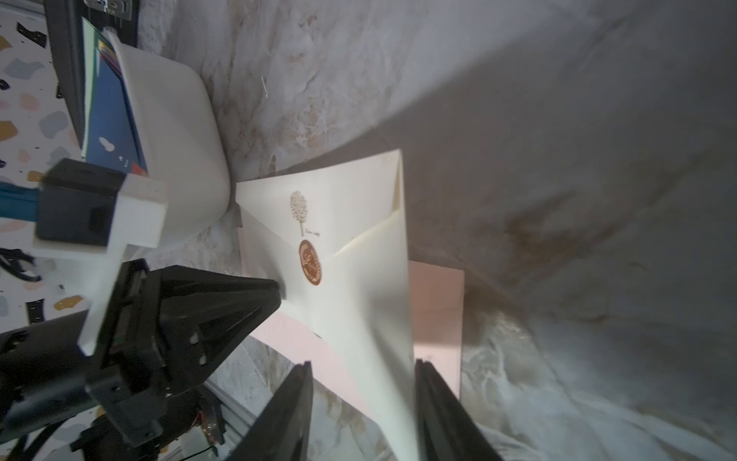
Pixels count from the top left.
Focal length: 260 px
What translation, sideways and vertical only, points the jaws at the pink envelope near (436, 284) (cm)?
3.5 to the right / 0.8 up

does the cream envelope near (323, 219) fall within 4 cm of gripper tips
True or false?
False.

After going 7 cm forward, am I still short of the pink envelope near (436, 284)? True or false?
False.

